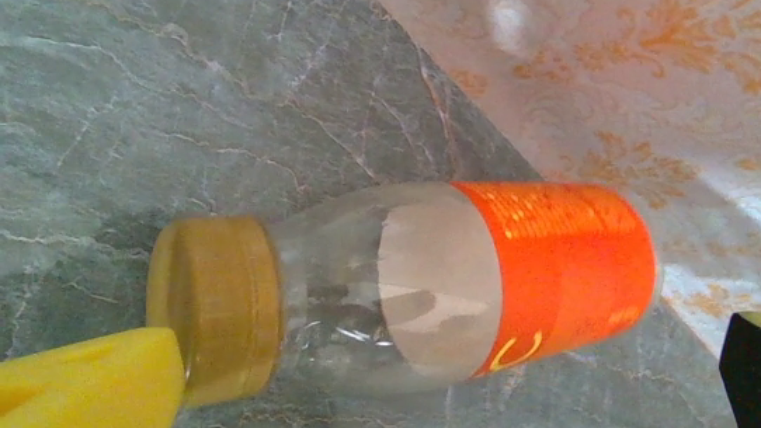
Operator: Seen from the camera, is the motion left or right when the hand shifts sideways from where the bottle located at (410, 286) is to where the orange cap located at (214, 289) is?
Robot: left
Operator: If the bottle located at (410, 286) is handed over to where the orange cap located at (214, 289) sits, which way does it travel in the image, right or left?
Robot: left
